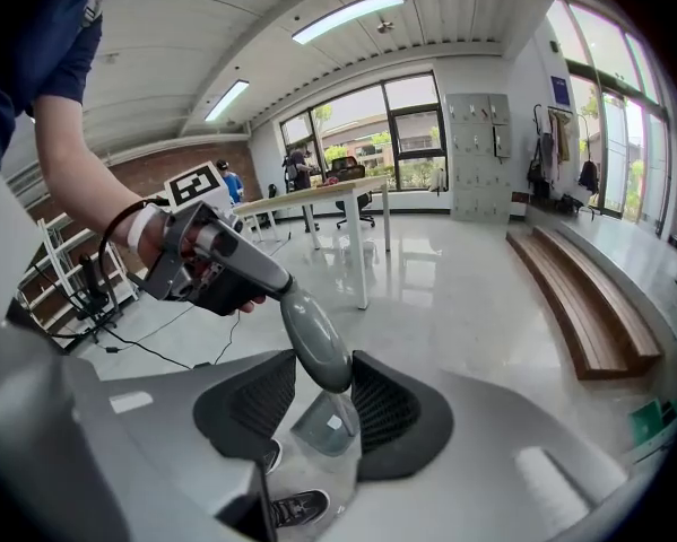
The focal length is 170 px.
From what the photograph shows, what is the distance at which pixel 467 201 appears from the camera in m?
2.062

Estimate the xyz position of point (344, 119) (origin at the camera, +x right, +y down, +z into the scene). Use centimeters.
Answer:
(16.3, -307.4, 278.3)

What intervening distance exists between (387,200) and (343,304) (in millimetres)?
1024

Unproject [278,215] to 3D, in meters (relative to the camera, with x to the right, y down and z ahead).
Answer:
(-1.670, -1.579, 4.489)

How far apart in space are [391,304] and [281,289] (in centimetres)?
100.5

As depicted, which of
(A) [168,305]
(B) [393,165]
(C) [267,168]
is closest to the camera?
(A) [168,305]

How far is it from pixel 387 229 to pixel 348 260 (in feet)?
1.593

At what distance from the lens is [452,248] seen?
155.3 cm

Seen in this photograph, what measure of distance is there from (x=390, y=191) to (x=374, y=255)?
214.8cm

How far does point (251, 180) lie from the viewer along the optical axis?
394.2 cm

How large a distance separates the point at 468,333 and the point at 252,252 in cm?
102.3

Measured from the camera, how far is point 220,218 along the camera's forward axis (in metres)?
0.149

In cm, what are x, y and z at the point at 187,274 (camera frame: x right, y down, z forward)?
(-14.7, 0.4, 13.2)

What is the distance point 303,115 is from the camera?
2976 millimetres

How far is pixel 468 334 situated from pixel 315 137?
13.688 feet

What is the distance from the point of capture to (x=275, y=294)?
0.514 feet

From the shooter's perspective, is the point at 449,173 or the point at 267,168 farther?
the point at 267,168

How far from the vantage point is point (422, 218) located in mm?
2600

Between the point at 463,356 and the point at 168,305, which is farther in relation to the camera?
the point at 168,305

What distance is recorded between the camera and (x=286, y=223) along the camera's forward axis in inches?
161.03

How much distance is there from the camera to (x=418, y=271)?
1.322m

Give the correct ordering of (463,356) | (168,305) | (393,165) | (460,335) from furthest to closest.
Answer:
(393,165)
(168,305)
(460,335)
(463,356)

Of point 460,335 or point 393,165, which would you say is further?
point 393,165
